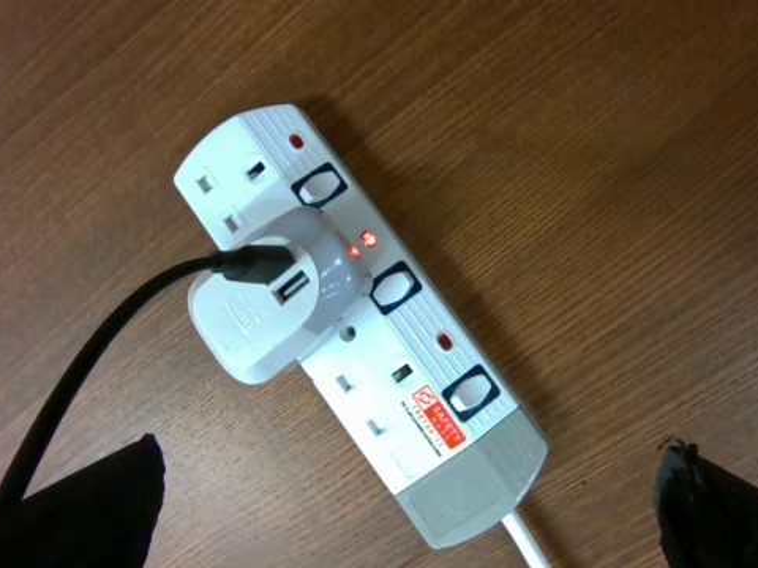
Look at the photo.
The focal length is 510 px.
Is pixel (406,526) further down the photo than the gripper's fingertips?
yes

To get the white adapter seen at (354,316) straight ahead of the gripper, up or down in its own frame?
down

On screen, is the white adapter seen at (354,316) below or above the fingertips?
above

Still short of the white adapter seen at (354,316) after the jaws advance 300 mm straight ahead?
no

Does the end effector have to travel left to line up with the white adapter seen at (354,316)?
yes

